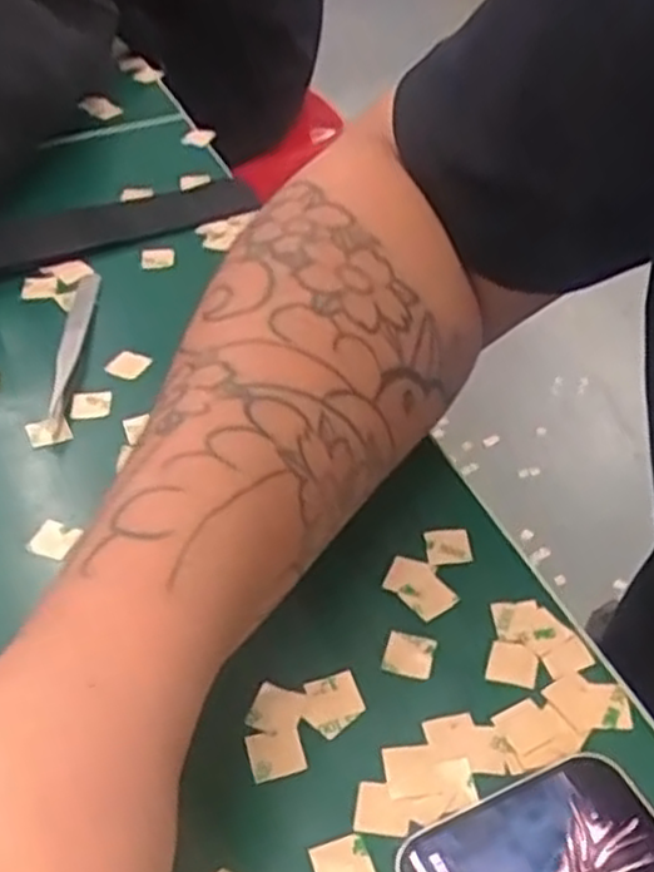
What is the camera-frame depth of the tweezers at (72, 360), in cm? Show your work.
Edges: (93, 272), (50, 424)
True span parallel to the image plane ≈ 6.8 cm
Span in pixels = √((93 - 50)² + (424 - 272)²) = 158 px
Focal length ≈ 900 px
Distance = focal length × true span / span in pixels = 900 × 6.8 / 158 = 38.7 cm
